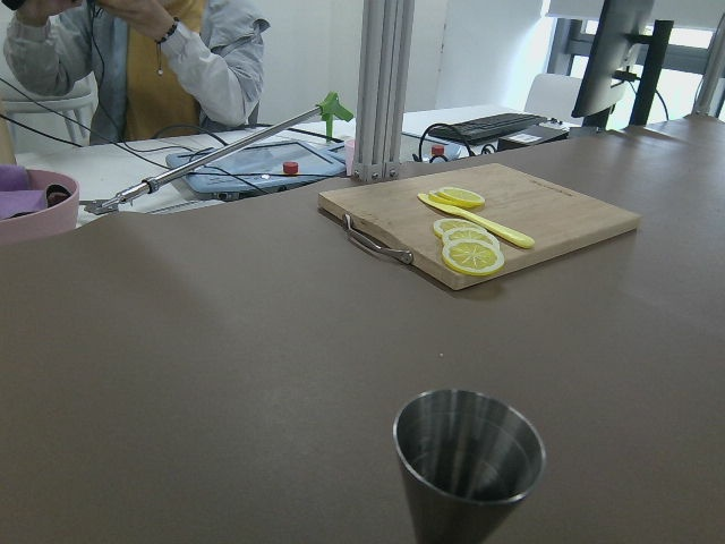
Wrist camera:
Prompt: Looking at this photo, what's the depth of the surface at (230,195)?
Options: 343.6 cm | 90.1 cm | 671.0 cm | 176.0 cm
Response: 90.1 cm

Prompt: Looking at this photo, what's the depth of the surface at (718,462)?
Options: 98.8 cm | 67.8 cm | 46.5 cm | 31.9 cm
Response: 31.9 cm

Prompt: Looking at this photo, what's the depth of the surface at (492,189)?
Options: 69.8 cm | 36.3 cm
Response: 69.8 cm

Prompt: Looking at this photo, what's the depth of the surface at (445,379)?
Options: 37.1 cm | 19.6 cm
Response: 37.1 cm

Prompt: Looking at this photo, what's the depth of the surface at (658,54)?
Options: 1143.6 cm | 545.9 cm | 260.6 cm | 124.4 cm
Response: 124.4 cm

